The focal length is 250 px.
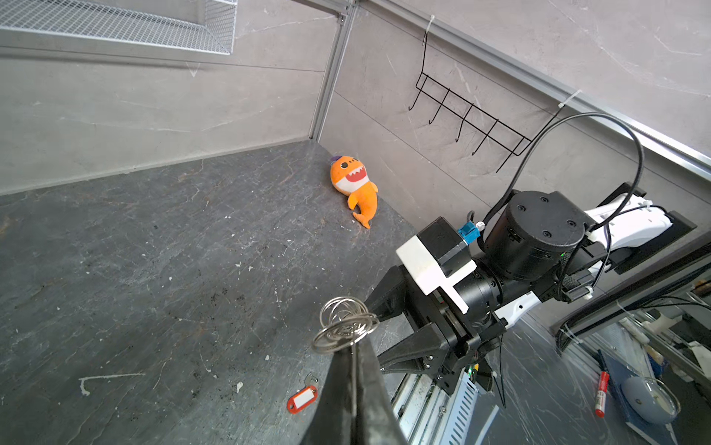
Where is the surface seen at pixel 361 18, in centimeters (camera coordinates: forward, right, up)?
(78.0, 1.9, 56.4)

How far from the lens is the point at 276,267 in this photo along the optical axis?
0.537 metres

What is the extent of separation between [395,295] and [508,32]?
0.653 meters

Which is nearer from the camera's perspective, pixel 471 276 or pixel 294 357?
pixel 471 276

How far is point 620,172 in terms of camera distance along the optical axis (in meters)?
0.540

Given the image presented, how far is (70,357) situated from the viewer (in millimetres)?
333

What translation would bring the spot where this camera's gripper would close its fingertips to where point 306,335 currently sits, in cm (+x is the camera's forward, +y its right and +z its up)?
(36.7, -9.1, -16.6)

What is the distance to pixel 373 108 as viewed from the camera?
85.4 centimetres

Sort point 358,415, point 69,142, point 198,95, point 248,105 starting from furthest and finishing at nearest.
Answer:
1. point 248,105
2. point 198,95
3. point 69,142
4. point 358,415

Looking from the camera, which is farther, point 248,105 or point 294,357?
point 248,105

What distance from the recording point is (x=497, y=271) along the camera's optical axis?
242 millimetres

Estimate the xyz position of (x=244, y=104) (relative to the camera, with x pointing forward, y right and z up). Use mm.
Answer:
(716, -318, 287)

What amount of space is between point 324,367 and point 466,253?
370 millimetres

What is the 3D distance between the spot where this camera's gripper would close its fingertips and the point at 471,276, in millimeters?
190

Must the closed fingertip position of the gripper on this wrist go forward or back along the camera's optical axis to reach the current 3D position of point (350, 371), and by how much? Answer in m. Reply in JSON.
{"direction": "back", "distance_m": 0.017}

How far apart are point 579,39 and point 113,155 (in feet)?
3.371

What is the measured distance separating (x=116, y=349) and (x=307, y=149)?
709 millimetres

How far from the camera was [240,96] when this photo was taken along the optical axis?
2.274 feet

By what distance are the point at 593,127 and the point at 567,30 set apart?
0.200 m

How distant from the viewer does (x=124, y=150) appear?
0.559 meters

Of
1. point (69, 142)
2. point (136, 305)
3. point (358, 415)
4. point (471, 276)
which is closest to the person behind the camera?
point (358, 415)

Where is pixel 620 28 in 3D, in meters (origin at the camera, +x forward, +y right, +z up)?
(0.479, 0.514, 0.329)

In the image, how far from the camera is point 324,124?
1003mm

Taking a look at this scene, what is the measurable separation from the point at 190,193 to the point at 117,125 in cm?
18.4

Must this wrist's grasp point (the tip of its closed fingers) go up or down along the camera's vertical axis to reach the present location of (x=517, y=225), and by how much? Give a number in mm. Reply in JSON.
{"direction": "up", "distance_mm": 40}

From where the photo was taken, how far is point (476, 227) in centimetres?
18.6

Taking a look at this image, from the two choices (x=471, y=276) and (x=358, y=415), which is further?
(x=471, y=276)
